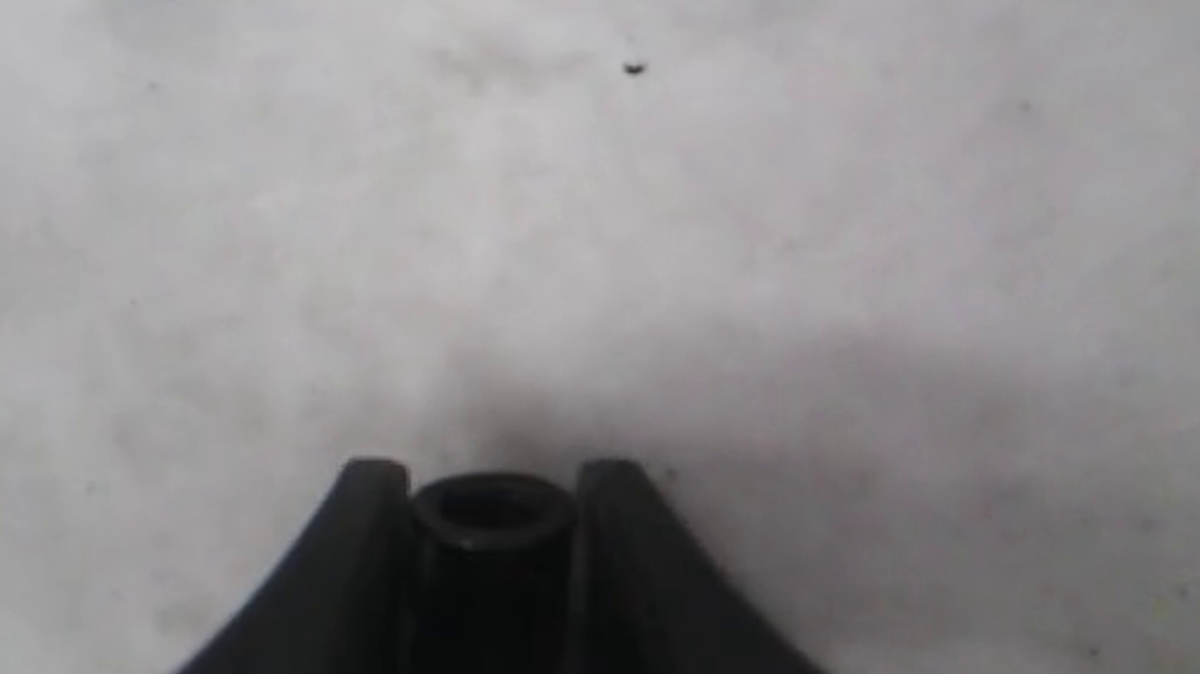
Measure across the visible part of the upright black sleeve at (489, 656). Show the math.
Physical span ≈ 1.6 cm
Opposite edges: (407, 656), (574, 658)
Span in the image = √((574 − 407)² + (658 − 656)²) = 167 px
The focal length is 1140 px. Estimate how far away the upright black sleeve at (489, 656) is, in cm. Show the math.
Depth = focal length × physical span ÷ span in the image = 1140 × 1.6 ÷ 167 = 10.9 cm
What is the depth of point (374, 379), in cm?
13.1
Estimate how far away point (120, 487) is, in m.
0.147
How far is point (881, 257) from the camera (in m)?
0.109
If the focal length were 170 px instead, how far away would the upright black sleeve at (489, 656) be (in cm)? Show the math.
Depth = focal length × physical span ÷ span in the image = 170 × 1.6 ÷ 167 = 1.6 cm
